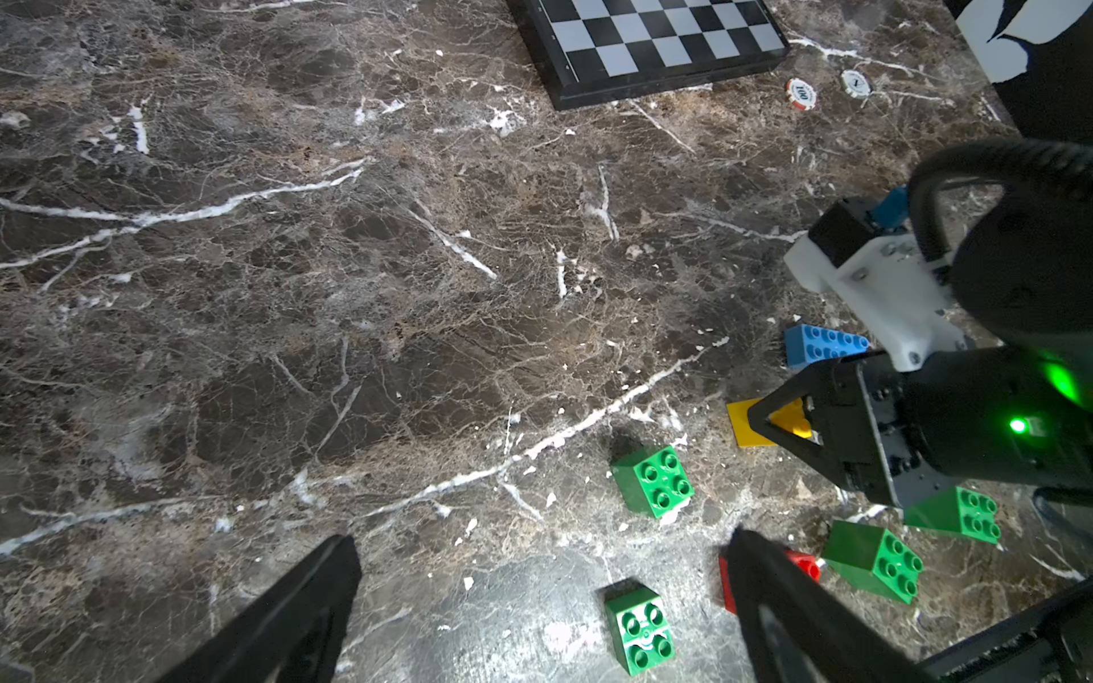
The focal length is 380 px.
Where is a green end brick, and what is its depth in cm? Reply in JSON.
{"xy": [643, 644], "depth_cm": 23.1}
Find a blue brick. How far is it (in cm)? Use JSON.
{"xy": [814, 345], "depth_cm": 32.1}
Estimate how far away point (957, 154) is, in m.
0.12
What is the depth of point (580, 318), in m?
0.30
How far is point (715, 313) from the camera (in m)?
0.33
